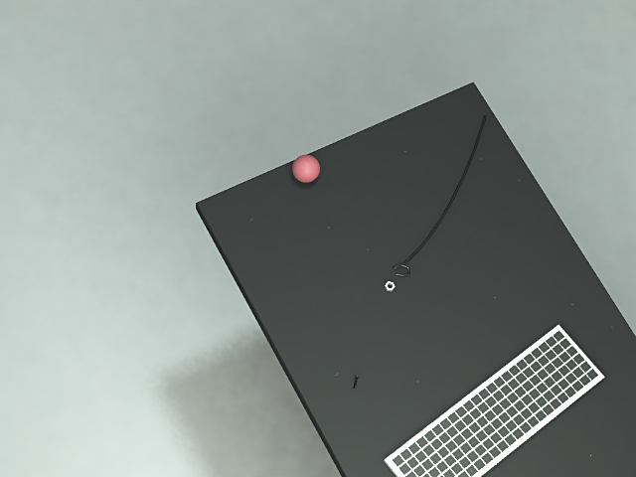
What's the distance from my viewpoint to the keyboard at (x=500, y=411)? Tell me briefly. I'd say 2.68 meters.
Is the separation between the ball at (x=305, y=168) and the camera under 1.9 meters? No
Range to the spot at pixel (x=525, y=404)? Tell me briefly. Roughly 2.69 meters from the viewpoint.
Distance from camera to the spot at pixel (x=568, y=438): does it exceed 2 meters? Yes
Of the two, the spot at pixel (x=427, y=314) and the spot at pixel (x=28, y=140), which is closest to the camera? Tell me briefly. The spot at pixel (x=427, y=314), it seems.
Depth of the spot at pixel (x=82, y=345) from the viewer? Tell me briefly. That's 3.52 meters.
